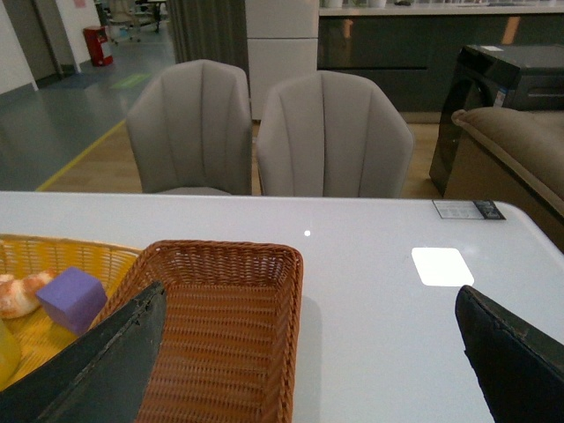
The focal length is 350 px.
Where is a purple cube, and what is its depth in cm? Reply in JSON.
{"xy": [73, 299], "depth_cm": 46.0}
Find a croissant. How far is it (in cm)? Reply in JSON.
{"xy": [18, 301], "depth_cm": 50.1}
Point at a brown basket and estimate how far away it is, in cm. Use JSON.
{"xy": [226, 363], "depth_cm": 43.6}
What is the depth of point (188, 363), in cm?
43.4
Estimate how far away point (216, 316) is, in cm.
49.4
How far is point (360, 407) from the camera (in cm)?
40.3
